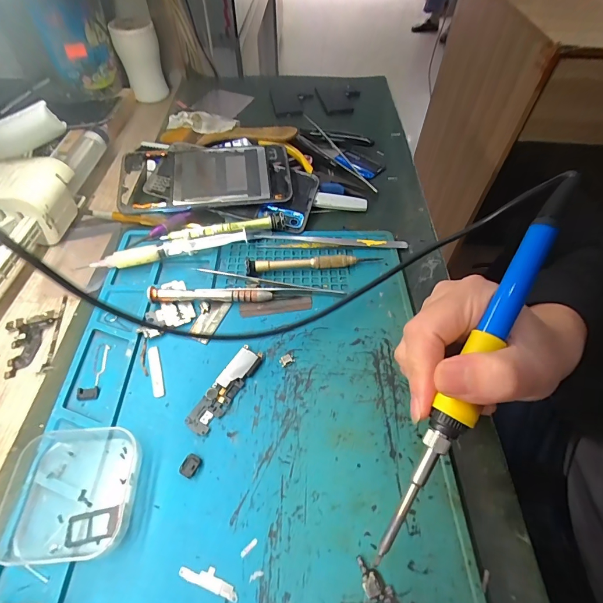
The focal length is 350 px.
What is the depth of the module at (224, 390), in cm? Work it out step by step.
Edge pixels: (254, 352), (193, 432)
Real size across the line of sight: about 6.8 cm
Apparent size = sqrt((254 - 193)^2 + (432 - 352)^2) = 101 px
Depth = focal length * real size / apparent size = 350 * 6.8 / 101 = 23.6 cm
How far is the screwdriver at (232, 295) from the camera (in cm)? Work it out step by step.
Edge pixels: (146, 291), (298, 291)
Real size across the line of sight: about 12.0 cm
Apparent size = 298 - 146 = 152 px
Depth = focal length * real size / apparent size = 350 * 12.0 / 152 = 27.6 cm
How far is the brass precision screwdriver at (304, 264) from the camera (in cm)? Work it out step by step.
Edge pixels: (246, 267), (379, 259)
Real size across the line of sight: about 11.2 cm
Apparent size = sqrt((379 - 246)^2 + (267 - 259)^2) = 133 px
Depth = focal length * real size / apparent size = 350 * 11.2 / 133 = 29.5 cm
